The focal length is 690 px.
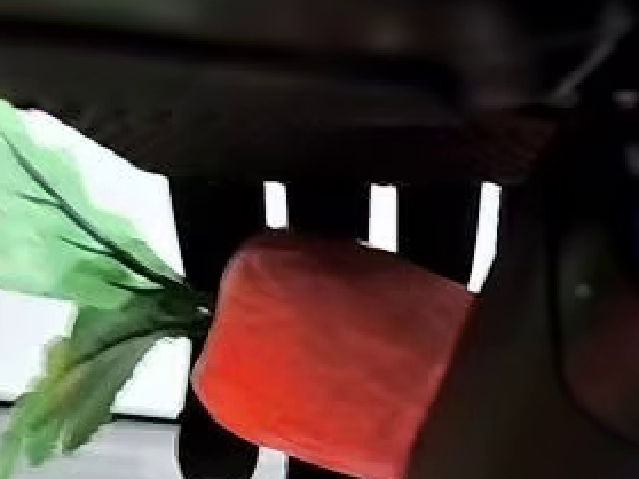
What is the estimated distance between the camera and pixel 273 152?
86 mm

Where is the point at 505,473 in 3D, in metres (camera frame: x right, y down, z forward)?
(0.018, 0.022, 0.062)

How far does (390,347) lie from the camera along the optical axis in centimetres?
10.8

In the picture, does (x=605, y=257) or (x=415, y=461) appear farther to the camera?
(x=415, y=461)

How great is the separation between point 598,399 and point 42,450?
0.137 metres

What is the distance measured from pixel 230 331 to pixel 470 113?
0.063 meters

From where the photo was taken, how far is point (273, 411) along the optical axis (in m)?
0.113

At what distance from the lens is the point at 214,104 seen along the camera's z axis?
0.070m

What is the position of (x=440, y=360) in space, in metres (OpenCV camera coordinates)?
(0.019, 0.019, 0.105)

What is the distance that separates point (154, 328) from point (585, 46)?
0.107 m

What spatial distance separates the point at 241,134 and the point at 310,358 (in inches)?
1.74

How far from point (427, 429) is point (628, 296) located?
3.0 cm

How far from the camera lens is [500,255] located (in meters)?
0.064

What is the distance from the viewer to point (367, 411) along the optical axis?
0.107m

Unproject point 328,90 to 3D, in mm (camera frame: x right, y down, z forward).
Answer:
(1, -13, 63)

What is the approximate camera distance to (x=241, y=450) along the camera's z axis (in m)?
0.142

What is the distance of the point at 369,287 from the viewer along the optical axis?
0.372 ft

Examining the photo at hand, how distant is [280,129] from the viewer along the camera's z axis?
0.076m
